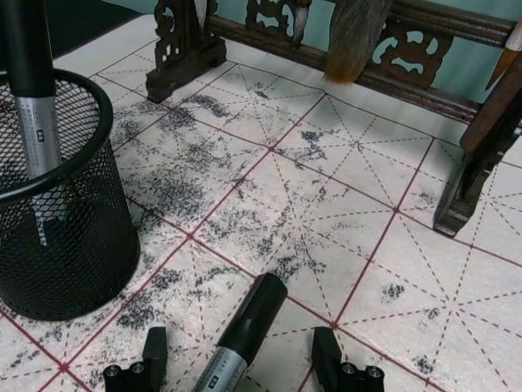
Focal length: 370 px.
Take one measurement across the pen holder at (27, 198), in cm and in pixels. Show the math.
True span ~ 12.5 cm
Opposite edges: (3, 73), (51, 319)
Span in pixels = sqrt((51 - 3)**2 + (319 - 73)**2) = 251 px
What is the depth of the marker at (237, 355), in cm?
17.0
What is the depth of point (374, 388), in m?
0.127
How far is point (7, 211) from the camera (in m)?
0.132
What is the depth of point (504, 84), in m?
0.203
